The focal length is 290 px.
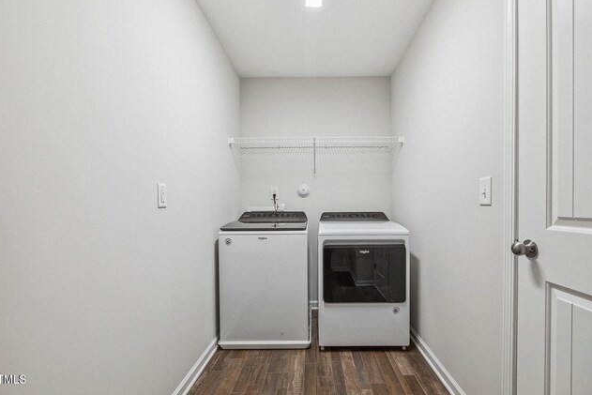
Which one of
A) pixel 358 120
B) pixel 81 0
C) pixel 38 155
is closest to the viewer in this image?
pixel 38 155

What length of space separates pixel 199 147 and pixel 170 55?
53cm

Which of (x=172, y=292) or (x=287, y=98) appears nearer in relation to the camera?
(x=172, y=292)

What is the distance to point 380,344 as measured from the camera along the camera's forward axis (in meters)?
2.01

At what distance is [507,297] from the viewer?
1112mm

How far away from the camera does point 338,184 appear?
9.30 ft

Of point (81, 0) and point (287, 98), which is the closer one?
point (81, 0)

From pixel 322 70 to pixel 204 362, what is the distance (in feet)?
8.14

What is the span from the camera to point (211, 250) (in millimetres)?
2021

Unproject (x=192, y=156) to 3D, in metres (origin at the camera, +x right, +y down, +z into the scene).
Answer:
(-0.60, -0.24, 1.71)

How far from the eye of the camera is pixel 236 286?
6.72 ft

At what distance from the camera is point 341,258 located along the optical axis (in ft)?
6.56

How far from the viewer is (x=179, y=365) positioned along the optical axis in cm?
152

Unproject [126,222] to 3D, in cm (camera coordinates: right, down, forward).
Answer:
(-63, 9, 109)

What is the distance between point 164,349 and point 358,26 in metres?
2.24

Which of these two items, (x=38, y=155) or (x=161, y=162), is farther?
(x=161, y=162)

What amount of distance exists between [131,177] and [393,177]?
224 cm

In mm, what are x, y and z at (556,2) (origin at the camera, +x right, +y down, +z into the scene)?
(767, -574, 870)

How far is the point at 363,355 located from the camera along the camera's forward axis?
1.97 metres

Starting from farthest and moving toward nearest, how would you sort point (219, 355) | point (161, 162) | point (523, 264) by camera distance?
point (219, 355)
point (161, 162)
point (523, 264)

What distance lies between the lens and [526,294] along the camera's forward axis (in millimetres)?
1025

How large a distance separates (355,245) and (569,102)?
4.45 feet

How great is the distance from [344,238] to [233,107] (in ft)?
4.96
